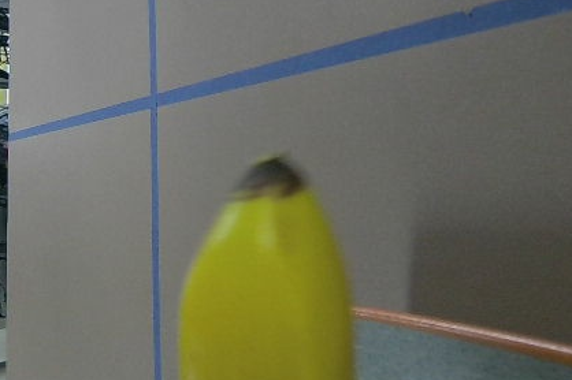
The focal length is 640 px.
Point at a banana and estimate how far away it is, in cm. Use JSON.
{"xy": [266, 328], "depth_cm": 13.0}
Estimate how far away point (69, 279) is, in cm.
60.8
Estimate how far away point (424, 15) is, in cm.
26.9
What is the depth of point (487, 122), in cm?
24.2
